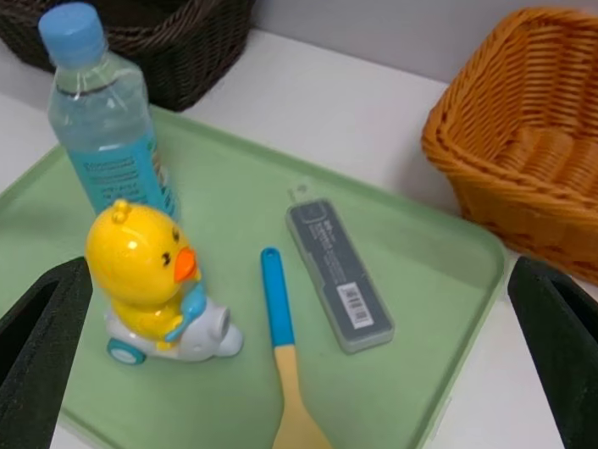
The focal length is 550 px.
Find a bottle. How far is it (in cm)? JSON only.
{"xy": [97, 113], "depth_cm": 31.8}
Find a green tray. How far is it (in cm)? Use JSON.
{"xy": [180, 416], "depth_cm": 34.5}
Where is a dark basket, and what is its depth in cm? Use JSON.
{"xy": [176, 29], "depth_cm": 41.7}
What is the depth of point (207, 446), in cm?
33.2
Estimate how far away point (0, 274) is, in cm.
42.4
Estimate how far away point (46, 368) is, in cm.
9.3
